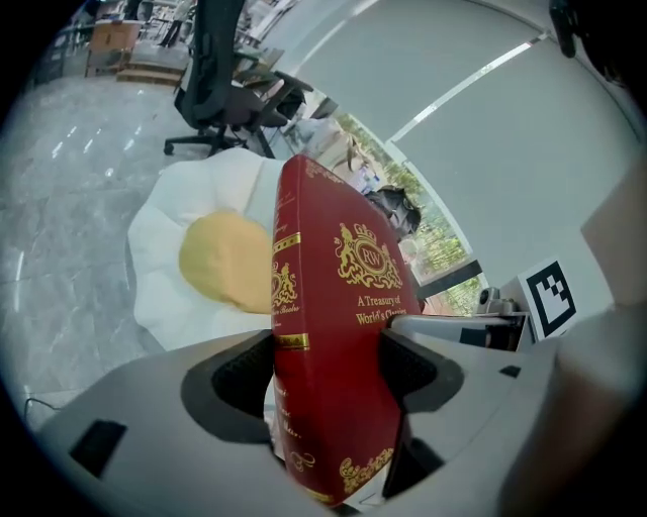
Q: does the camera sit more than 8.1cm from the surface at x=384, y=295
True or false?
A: True.
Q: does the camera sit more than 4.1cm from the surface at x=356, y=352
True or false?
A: True.
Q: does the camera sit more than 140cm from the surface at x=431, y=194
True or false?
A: False.
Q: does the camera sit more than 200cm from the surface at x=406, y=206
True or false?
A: False.
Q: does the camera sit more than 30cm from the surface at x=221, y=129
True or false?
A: True.
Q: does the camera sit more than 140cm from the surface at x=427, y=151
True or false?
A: False.
